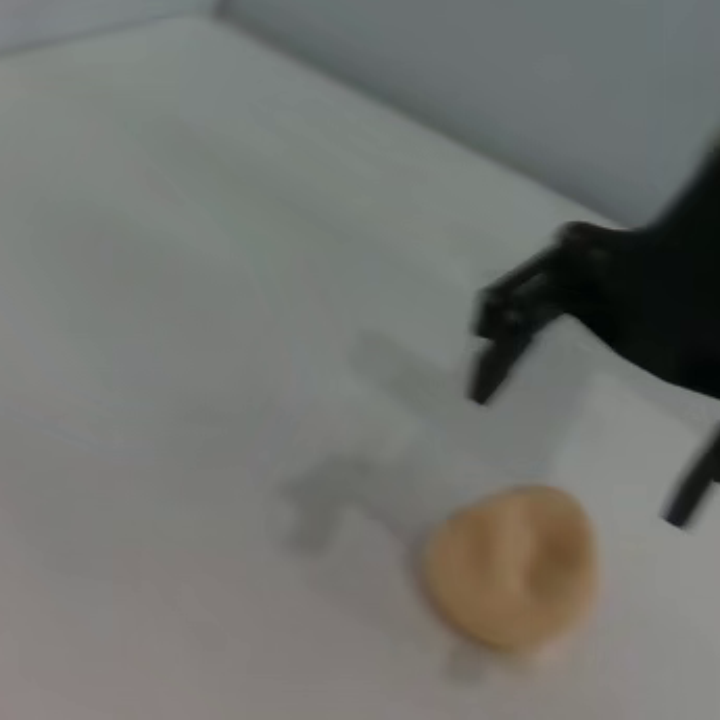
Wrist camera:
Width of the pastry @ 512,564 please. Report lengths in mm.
Approx. 63 mm.

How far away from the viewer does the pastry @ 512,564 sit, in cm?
Approx. 44.0 cm.

